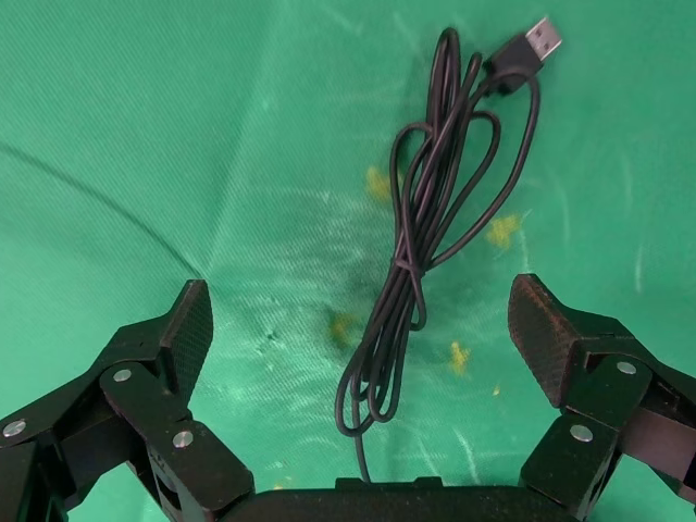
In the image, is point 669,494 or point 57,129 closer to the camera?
point 57,129

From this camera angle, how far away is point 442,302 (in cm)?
21.1

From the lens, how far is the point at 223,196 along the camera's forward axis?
0.635ft

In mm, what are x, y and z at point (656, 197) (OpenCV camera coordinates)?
(138, -28, 216)

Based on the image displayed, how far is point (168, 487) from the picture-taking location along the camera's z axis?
0.259 ft

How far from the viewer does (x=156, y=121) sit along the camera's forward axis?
0.184 meters

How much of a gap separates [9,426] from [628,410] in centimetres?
11.5

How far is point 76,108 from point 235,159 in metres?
0.063

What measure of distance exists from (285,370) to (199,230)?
0.237 feet

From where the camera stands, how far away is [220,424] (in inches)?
8.30

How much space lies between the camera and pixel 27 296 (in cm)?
18.9

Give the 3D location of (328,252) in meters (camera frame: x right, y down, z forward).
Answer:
(-0.008, -0.003, 0.204)

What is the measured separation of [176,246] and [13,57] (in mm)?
91

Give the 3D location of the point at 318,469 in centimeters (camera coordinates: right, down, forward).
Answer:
(-1.4, 9.8, 22.2)

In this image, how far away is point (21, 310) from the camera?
0.189 meters

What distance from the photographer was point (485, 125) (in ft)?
0.657

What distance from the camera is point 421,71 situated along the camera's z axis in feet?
0.639

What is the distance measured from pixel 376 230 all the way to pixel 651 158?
125 millimetres

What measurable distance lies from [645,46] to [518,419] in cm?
17.3
